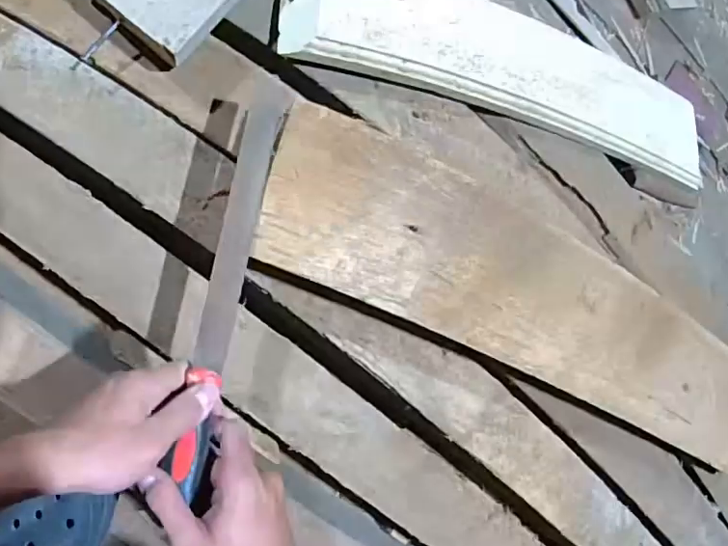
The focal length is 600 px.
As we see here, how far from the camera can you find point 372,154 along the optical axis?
0.413m

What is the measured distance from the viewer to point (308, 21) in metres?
0.432

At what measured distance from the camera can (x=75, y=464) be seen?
292mm

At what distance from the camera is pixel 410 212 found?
41.9cm

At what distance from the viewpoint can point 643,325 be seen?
49.6 centimetres

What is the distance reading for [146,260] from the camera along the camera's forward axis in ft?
1.412

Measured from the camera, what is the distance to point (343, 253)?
0.402 metres

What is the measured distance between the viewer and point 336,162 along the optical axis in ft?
1.328

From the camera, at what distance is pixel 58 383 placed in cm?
40.3

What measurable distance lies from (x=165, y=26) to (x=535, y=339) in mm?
356

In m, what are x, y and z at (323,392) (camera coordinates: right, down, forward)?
(-0.032, 0.097, 0.480)

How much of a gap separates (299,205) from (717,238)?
0.703 metres

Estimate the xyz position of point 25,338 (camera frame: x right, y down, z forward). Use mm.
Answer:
(-255, 46, 396)

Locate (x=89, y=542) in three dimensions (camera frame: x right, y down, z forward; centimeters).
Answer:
(-21.3, 21.6, 40.1)
